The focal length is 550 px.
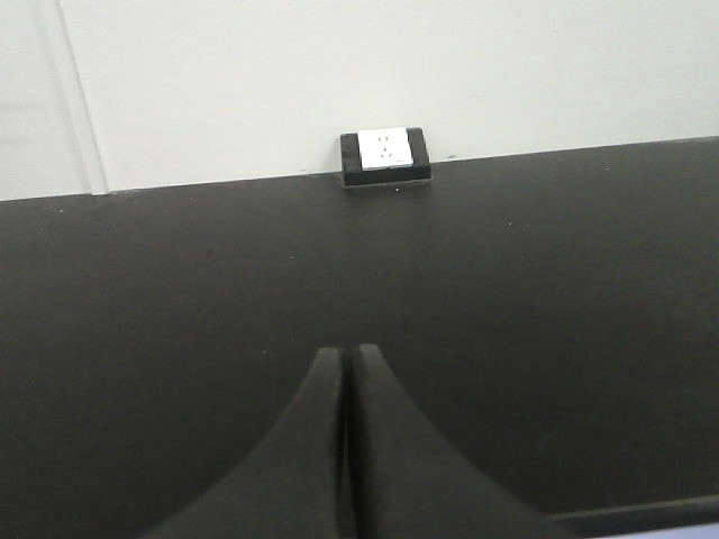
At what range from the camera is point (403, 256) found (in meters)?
0.671

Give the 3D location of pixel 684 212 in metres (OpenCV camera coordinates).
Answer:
(0.435, -0.040, 0.721)

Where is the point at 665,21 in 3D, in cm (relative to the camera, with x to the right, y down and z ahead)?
(52.9, -36.9, 92.9)

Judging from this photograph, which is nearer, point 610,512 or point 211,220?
point 610,512

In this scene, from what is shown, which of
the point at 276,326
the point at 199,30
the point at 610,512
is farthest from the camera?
the point at 199,30

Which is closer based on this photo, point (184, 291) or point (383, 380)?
point (383, 380)

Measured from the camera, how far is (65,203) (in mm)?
926

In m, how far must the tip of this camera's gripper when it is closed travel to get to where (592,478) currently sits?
0.312

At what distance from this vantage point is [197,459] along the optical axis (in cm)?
39.8

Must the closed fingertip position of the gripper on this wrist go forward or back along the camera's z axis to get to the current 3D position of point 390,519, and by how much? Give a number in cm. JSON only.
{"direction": "back", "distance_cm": 6.0}

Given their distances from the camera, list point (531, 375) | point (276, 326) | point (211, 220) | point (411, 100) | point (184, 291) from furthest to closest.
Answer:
point (411, 100)
point (211, 220)
point (184, 291)
point (276, 326)
point (531, 375)

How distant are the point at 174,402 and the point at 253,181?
0.583 meters

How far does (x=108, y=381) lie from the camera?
0.483 m

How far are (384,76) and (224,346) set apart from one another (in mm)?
590

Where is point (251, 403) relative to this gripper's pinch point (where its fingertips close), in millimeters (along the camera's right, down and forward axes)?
(-77, 98, 328)

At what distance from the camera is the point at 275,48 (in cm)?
90.7

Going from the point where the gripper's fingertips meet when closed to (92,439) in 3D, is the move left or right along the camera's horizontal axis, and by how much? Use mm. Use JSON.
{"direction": "left", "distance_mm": 190}

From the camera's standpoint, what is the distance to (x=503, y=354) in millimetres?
483

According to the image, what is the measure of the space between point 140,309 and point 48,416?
6.54 inches

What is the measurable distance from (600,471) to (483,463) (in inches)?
2.91

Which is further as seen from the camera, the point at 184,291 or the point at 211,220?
the point at 211,220

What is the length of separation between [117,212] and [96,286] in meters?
0.256

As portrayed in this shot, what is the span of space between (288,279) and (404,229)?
19.0cm

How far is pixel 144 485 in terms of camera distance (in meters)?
0.379

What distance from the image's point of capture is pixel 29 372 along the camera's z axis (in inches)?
19.75

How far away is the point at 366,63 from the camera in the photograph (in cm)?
92.8

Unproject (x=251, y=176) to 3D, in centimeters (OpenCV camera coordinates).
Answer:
(-17.1, -12.1, 99.9)
